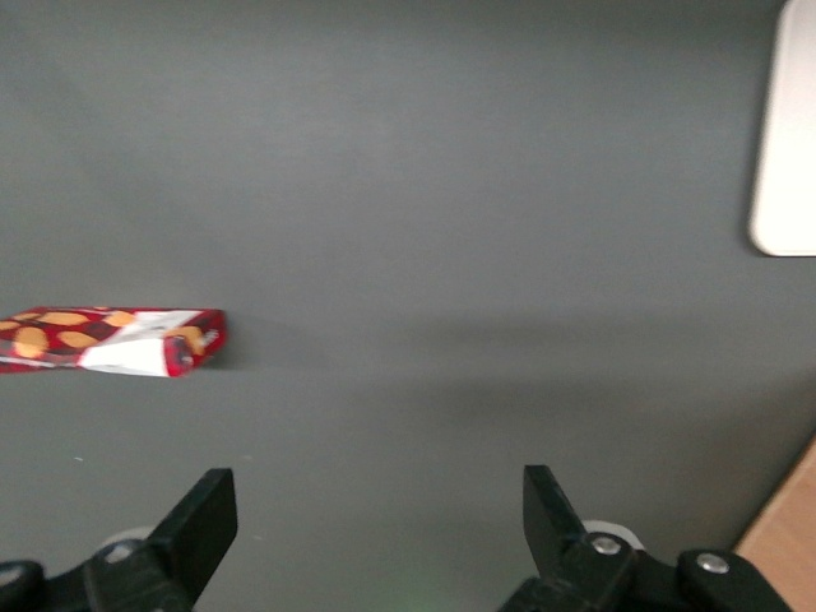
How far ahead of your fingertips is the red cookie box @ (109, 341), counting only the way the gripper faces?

Around 32.8 cm forward.

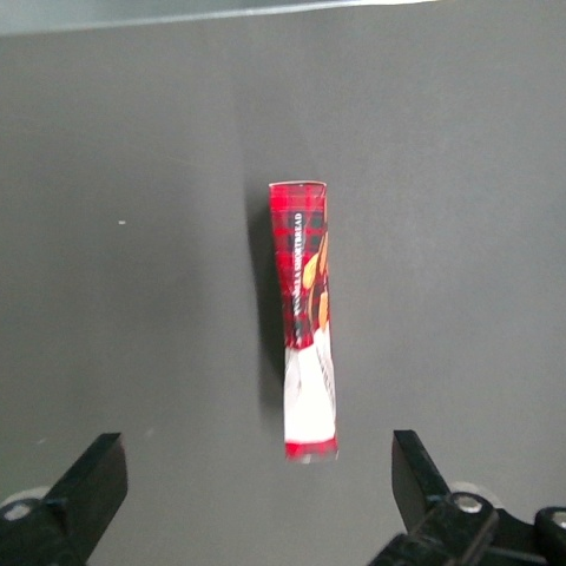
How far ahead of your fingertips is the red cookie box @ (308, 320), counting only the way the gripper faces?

Around 17.8 cm forward.

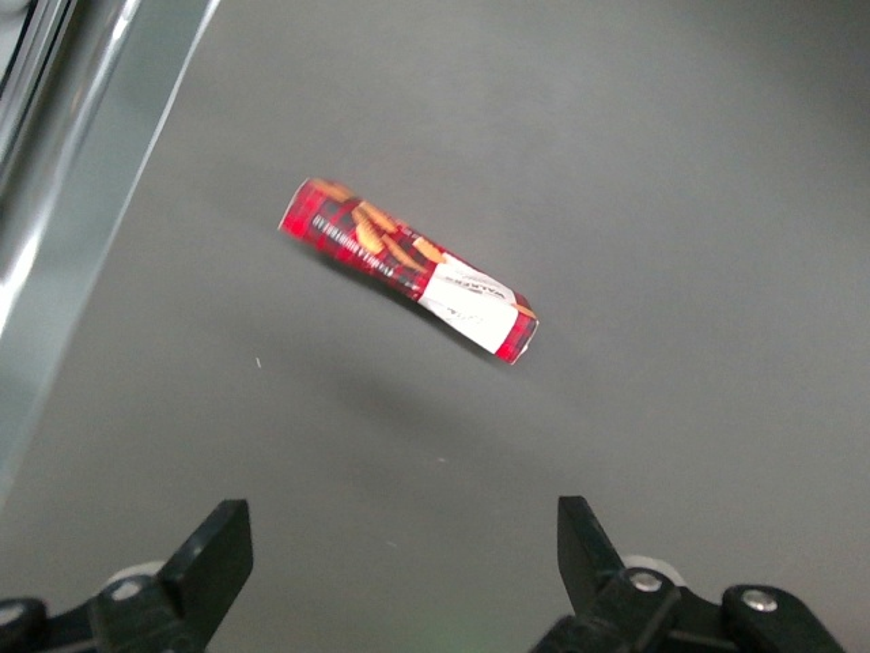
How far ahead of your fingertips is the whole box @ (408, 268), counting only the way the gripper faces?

Around 25.9 cm forward.

